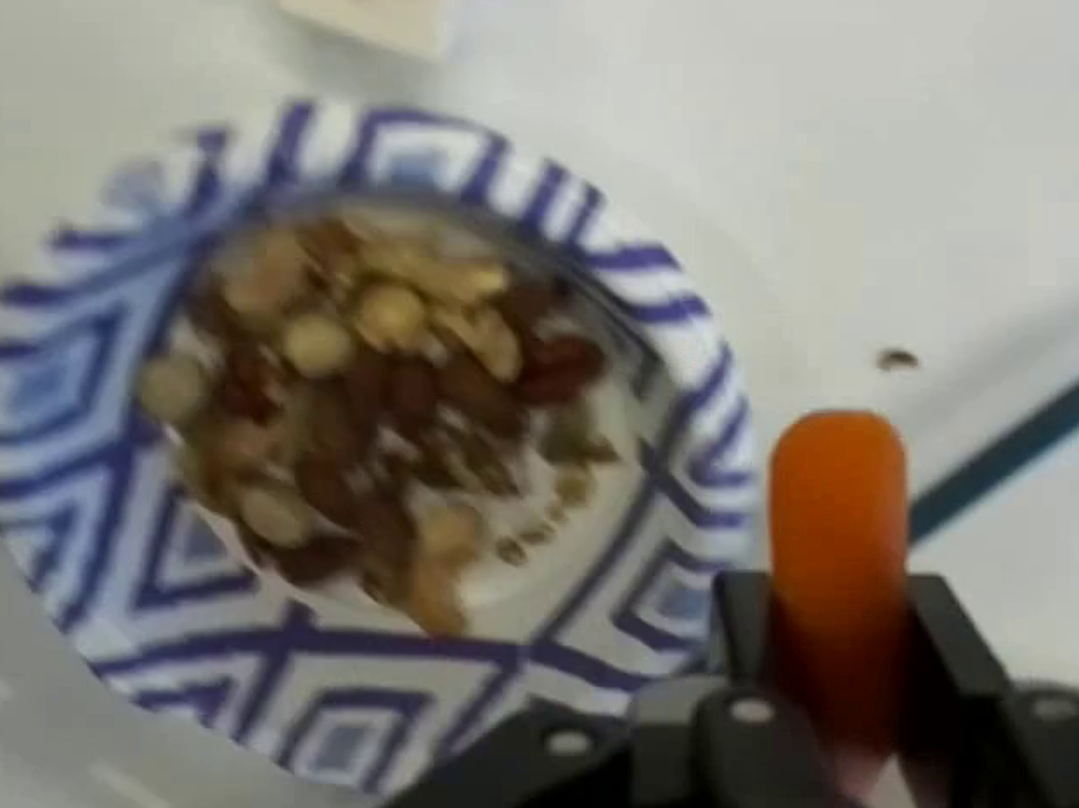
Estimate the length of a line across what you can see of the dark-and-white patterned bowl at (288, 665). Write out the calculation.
True size ≈ 14.7 cm
Edge pixels: (16, 559), (709, 312)
Size in pixels = √((709 − 16)² + (559 − 312)²) = 736 px
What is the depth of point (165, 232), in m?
0.229
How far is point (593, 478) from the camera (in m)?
0.281
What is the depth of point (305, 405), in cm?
26.8
